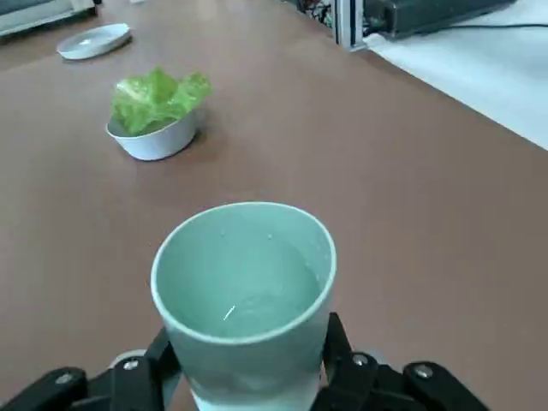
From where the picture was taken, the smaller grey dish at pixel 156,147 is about 0.416 m away.
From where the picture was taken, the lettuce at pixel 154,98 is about 0.441 m away.
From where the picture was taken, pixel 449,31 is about 0.570 m away.
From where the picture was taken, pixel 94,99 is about 0.614 m away.
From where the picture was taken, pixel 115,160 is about 0.458 m away.
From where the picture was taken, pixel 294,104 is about 0.479 m away.
